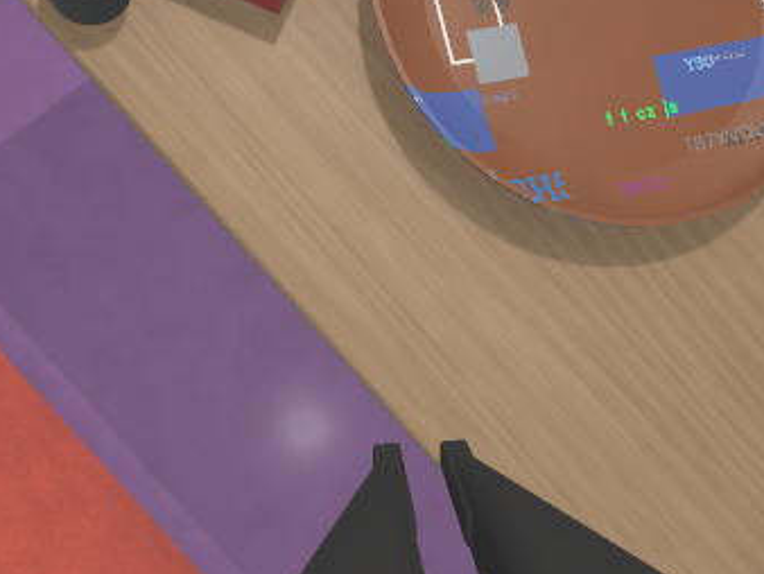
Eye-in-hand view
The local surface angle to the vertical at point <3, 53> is 90 degrees.
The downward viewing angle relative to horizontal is 78 degrees.
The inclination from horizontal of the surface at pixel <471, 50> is 0 degrees.
